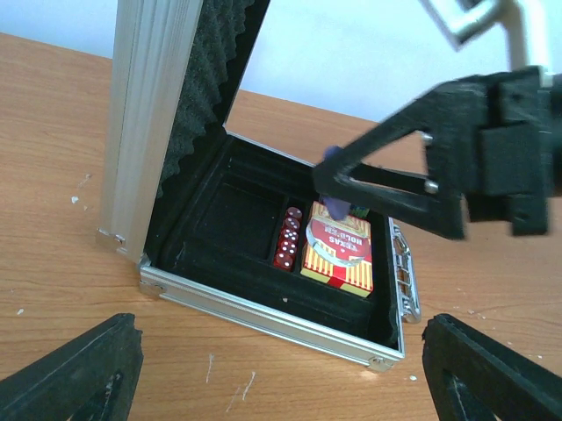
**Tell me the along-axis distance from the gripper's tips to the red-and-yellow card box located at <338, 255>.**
Approx. 0.193 metres

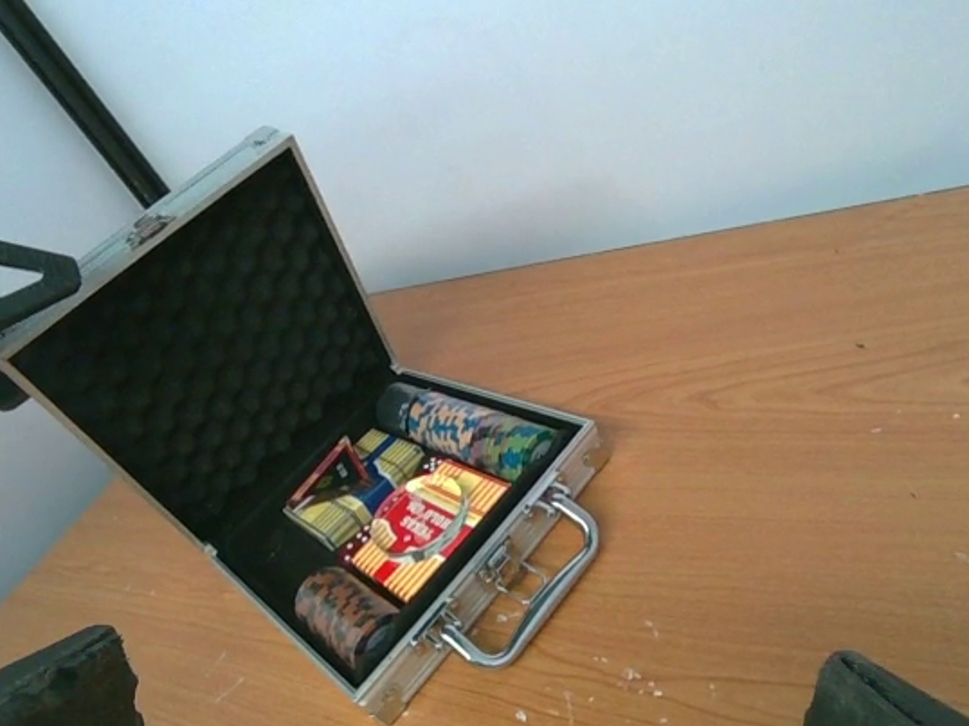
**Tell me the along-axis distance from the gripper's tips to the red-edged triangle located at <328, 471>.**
Approx. 0.363 metres

